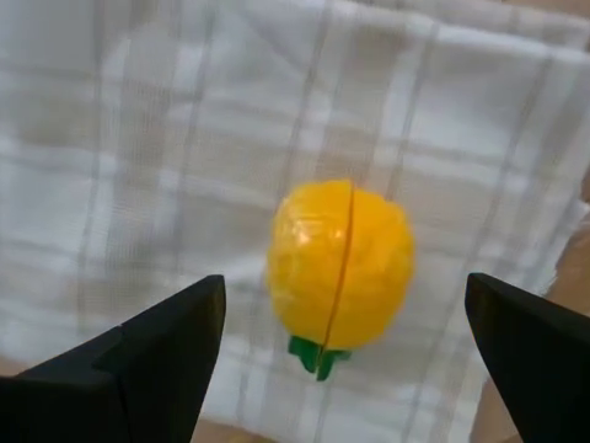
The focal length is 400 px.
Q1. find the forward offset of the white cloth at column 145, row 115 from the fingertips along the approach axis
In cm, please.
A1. 5.7 cm.

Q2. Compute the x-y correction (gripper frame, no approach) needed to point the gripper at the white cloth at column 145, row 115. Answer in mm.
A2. Go 73 mm to the left and 41 mm up.

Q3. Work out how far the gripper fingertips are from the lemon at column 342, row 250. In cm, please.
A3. Looks like 1.1 cm.

